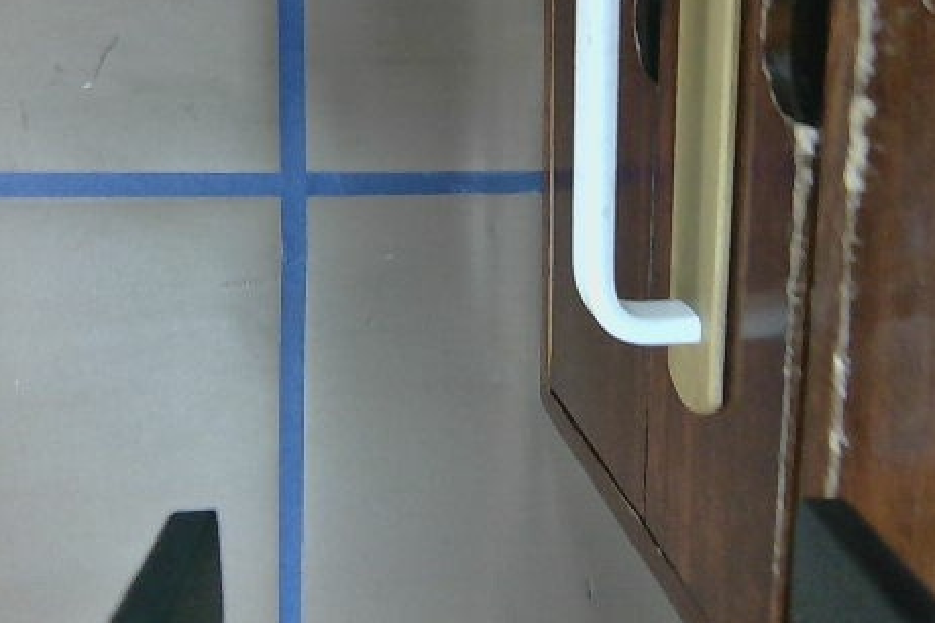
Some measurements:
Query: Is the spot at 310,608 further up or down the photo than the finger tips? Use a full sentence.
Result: The spot at 310,608 is further down in the photo.
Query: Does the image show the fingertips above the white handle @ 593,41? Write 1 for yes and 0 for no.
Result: 0.
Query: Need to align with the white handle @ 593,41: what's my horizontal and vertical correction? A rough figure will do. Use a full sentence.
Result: Aiming the tool tip at the white handle @ 593,41 without moving forward requires 27 millimeters to the right and 84 millimeters up.
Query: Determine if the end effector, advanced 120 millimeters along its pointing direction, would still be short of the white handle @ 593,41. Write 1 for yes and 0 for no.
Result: 0
